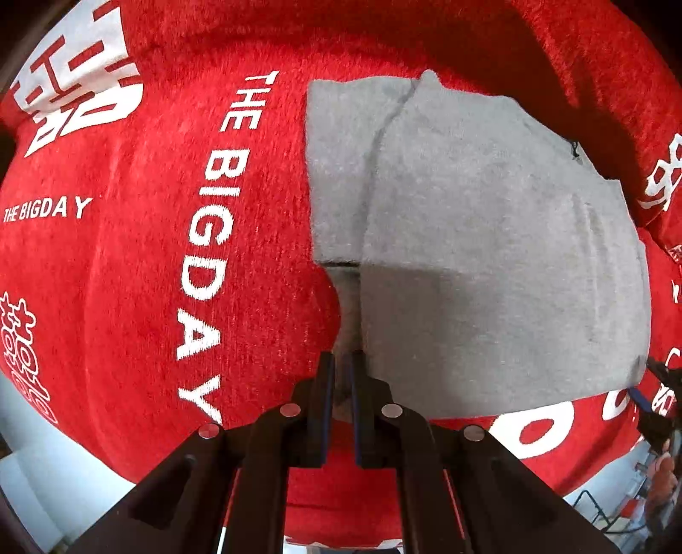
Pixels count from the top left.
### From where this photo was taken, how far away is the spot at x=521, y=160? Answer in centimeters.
15.7 centimeters

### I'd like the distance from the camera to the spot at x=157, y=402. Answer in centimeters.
15.0 centimeters

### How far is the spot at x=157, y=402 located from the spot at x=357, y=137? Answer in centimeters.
24.7 centimeters

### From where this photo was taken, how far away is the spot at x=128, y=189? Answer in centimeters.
17.4 centimeters

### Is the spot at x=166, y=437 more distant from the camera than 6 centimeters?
Yep

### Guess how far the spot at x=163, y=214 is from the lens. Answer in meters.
0.166 meters

